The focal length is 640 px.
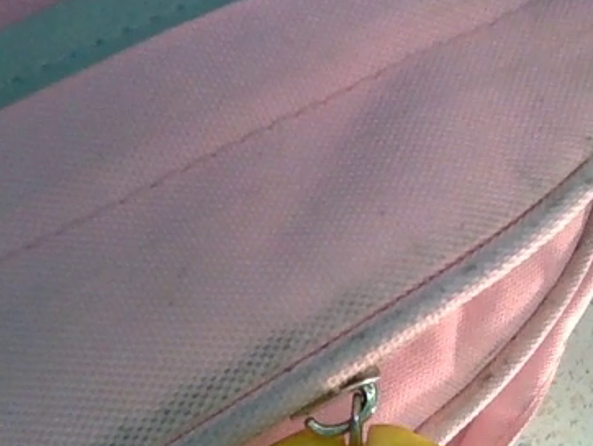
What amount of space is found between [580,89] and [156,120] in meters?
0.059

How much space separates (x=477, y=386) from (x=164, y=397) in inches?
2.19

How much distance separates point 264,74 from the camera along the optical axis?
0.274ft

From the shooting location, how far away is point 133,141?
0.080m

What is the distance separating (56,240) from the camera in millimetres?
77

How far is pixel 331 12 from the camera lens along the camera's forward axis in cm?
8.6

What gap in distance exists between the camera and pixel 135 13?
0.274ft

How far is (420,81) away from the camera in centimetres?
8.6

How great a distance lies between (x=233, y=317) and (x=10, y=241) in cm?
2.8

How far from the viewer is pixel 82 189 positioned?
0.079 meters

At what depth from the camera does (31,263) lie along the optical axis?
0.076 meters

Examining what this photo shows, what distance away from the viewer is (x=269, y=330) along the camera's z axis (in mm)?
74

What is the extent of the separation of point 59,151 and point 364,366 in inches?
1.76

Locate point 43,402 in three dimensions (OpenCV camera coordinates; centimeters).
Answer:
(-2.8, 2.0, 7.1)

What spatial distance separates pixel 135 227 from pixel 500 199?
46mm

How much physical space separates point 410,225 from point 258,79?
27mm

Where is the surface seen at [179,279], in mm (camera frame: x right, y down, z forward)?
(-14, 7, 76)

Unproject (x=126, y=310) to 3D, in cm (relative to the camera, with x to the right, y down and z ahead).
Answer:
(-1.9, 1.0, 7.5)
